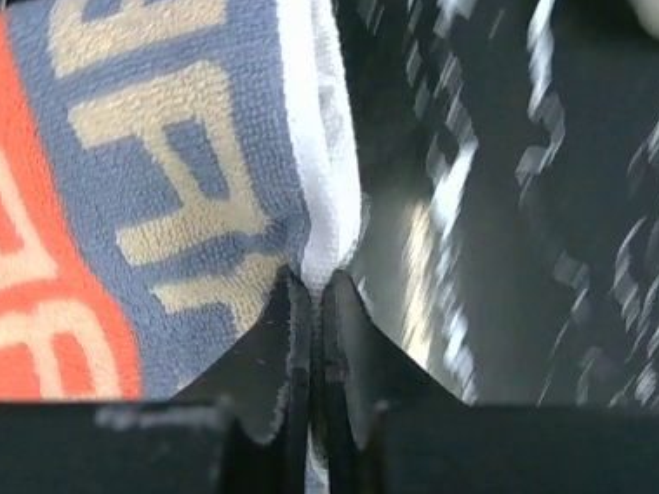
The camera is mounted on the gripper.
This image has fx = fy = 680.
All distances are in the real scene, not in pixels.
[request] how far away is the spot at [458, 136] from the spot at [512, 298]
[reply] About 66 mm, straight-line.
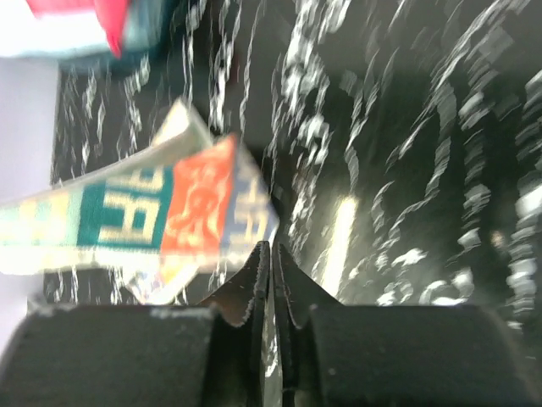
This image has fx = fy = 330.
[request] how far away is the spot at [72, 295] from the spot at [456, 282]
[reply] About 616 mm, straight-line.
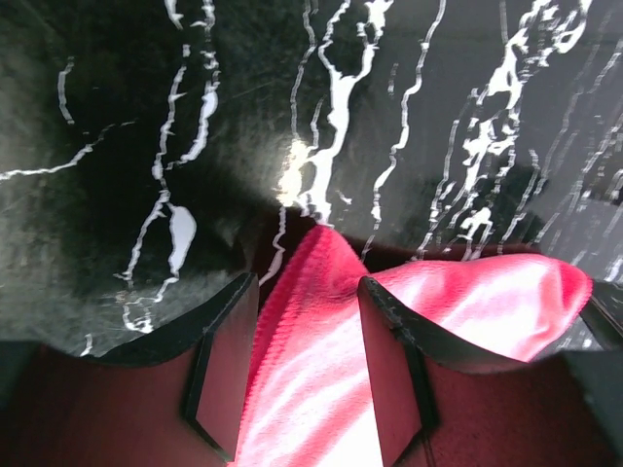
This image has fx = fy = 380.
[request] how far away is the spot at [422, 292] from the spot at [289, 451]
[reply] About 120 mm, straight-line.
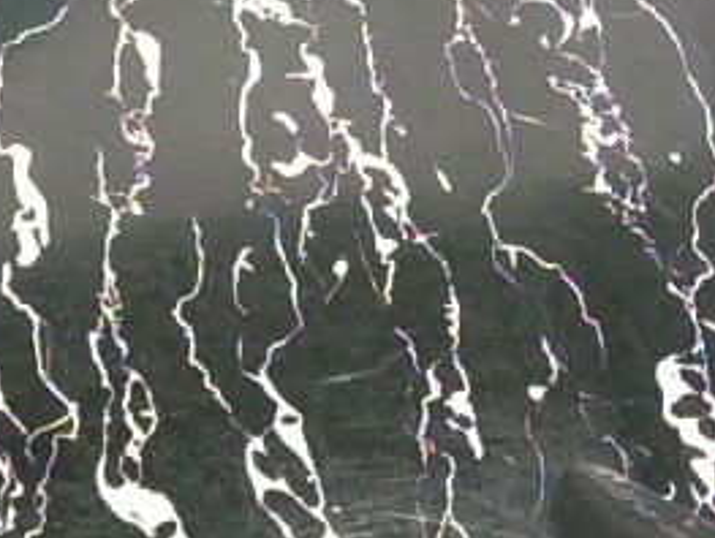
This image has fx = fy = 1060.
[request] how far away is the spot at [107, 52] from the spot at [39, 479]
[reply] About 181 mm, straight-line.
